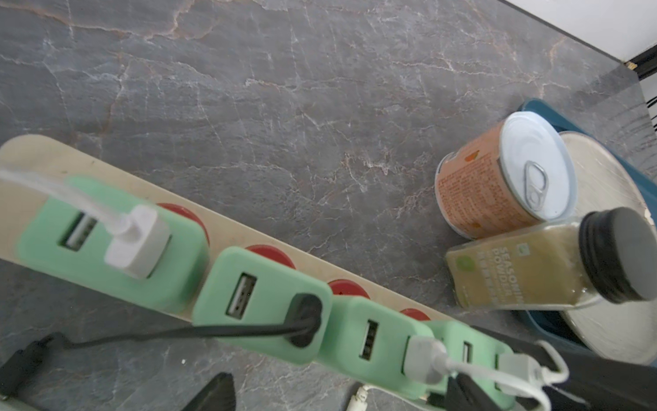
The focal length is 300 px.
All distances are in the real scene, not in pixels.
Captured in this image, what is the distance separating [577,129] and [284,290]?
379mm

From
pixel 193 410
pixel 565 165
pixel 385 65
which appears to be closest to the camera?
pixel 193 410

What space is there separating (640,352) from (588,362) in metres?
0.22

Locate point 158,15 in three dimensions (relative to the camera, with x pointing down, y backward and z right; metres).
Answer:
(-0.108, -0.188, -0.103)

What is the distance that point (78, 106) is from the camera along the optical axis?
160mm

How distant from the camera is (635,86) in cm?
43.7

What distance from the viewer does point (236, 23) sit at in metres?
0.21

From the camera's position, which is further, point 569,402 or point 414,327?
point 569,402

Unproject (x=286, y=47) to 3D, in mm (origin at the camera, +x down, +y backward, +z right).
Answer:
(-106, -217, -30)

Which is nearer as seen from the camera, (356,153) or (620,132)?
(356,153)

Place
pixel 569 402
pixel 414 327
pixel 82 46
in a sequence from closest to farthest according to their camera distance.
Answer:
pixel 414 327, pixel 569 402, pixel 82 46

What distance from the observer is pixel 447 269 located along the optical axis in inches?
8.61

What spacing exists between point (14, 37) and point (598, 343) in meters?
0.43

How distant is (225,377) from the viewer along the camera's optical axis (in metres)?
0.09

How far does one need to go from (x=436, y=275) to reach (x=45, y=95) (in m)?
0.25

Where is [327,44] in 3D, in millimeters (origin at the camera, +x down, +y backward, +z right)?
(-116, -232, 0)

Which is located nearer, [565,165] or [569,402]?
[569,402]

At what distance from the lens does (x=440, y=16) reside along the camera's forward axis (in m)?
0.30

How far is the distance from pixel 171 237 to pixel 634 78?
0.66m

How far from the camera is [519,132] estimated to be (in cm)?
19.4

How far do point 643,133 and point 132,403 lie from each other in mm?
636

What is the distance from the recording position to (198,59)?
0.625ft

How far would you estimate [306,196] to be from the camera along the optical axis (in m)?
0.19
